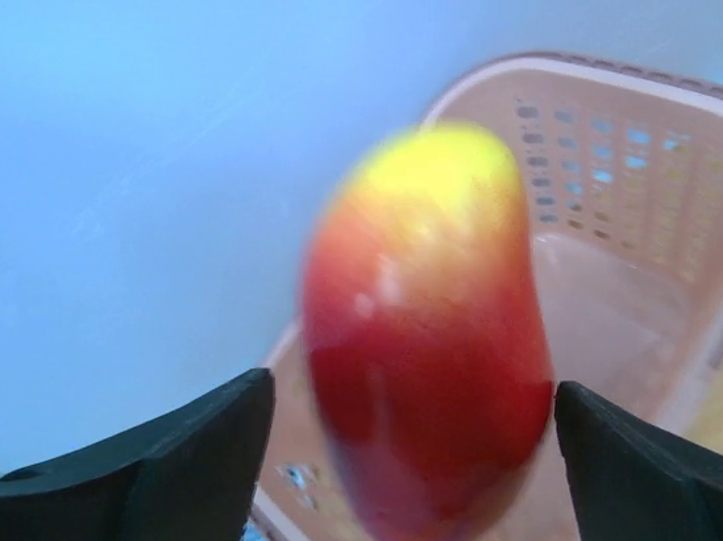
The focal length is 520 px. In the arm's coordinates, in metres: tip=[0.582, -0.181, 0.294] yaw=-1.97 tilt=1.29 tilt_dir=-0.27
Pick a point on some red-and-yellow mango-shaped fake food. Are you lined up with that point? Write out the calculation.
Red-and-yellow mango-shaped fake food: at (423, 329)
Spot straight below the gripper: (412, 384)
Offset right in the picture ≈ 0.016 m
Offset up in the picture ≈ 0.003 m
Picture right, in the arm's axes = (cos(yaw), sin(yaw)) = (cos(-1.97), sin(-1.97)) = (-0.389, -0.921)
Picture up, in the arm's axes = (-sin(yaw), cos(yaw)) = (0.921, -0.389)
Move = offset right × picture right + offset up × picture up = 0.016 × (-0.389, -0.921) + 0.003 × (0.921, -0.389) = (-0.003, -0.016) m
Target = tip + move = (0.582, -0.181) + (-0.003, -0.016) = (0.579, -0.197) m
Distance to move = √((-0.003)² + (-0.016)²) = 0.016 m
Lined up (within 0.02 m)? 0.016 < 0.02, so yes
